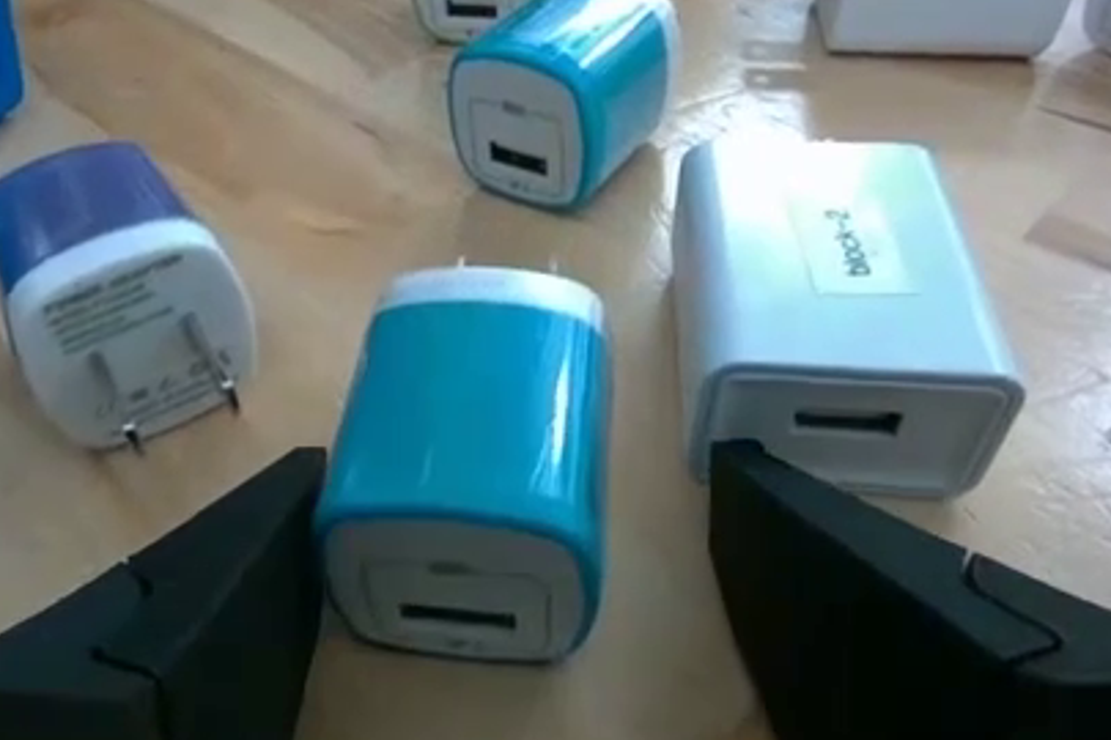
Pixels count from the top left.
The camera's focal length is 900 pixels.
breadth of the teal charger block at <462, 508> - 0.03 m
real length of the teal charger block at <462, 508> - 0.04 m
